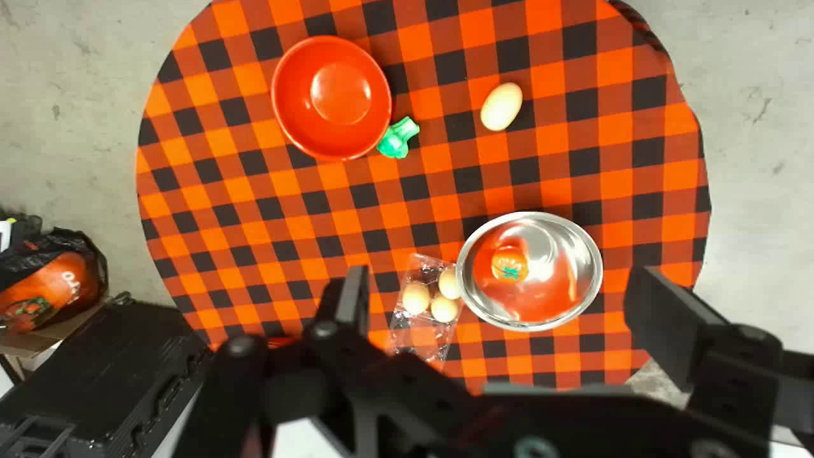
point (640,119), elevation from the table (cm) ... 0.0
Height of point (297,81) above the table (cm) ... 2.5
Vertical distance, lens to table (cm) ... 64.5
